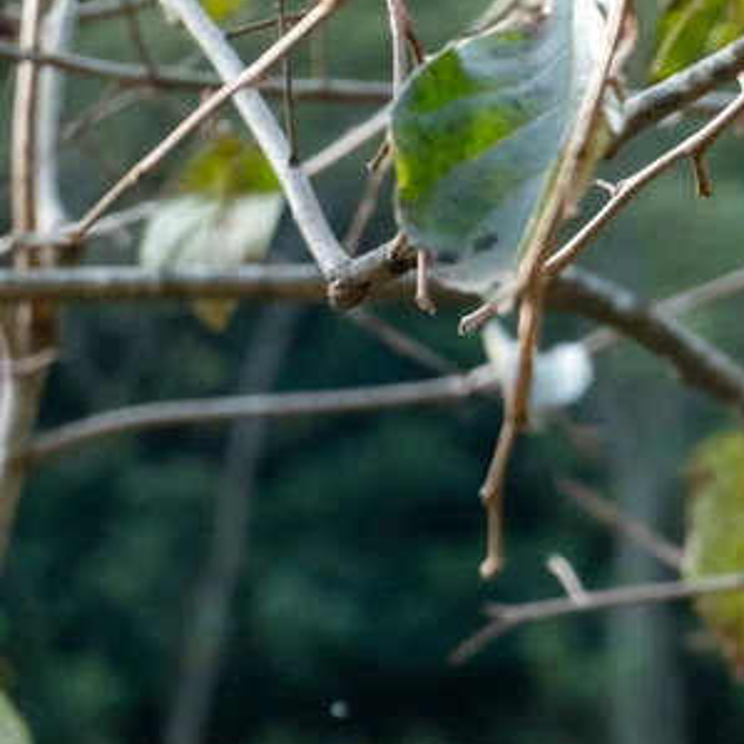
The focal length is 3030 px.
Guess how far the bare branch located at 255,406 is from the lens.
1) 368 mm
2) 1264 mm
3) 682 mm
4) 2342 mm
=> 2
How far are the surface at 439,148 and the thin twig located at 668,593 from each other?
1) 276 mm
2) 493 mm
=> 2
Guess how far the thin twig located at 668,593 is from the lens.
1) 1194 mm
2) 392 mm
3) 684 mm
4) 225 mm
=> 1
